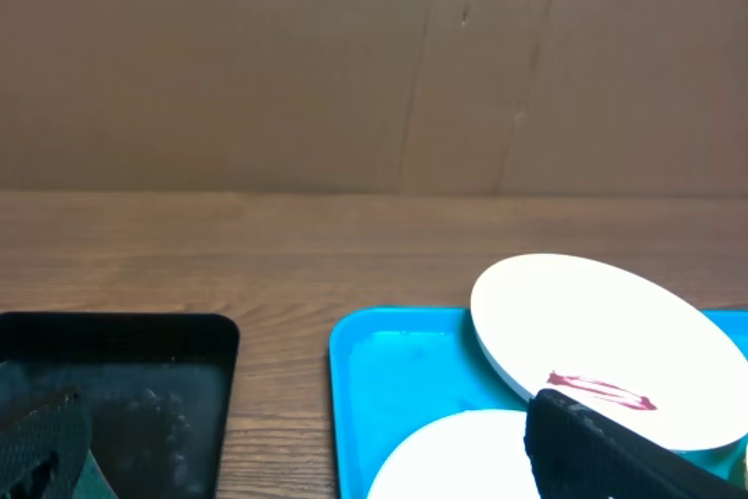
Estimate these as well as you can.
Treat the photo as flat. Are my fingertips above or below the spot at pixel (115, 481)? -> above
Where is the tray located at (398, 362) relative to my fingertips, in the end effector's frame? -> right: 6.8 cm, down: 15.4 cm, forward: 19.8 cm
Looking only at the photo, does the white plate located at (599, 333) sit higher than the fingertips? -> yes
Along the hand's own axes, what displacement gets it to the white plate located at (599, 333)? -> right: 24.0 cm, down: 15.1 cm, forward: 23.1 cm
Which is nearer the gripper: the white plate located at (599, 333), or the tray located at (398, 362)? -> the tray
